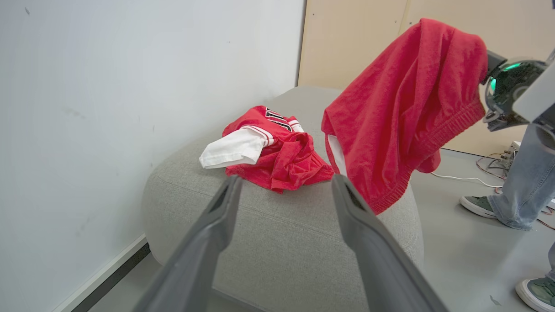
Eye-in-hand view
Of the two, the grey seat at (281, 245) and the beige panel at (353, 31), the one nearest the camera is the grey seat.
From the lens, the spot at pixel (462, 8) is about 110.9 centimeters away.
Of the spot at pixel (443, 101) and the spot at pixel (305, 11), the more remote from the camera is the spot at pixel (305, 11).
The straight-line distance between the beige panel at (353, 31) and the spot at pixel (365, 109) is 131.6 centimeters.
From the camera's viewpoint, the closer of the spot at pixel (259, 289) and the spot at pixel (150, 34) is the spot at pixel (259, 289).
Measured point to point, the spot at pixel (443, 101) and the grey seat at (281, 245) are 28.8 centimeters apart.
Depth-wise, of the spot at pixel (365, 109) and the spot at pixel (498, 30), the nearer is the spot at pixel (365, 109).
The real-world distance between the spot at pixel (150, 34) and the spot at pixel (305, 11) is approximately 116.8 centimeters.
